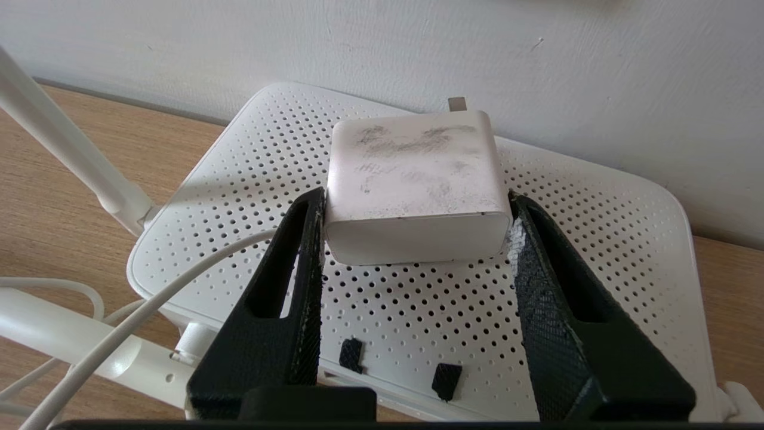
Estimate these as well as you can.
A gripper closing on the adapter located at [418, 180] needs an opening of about 5.7 cm.
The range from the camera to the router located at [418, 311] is 13.5 cm.
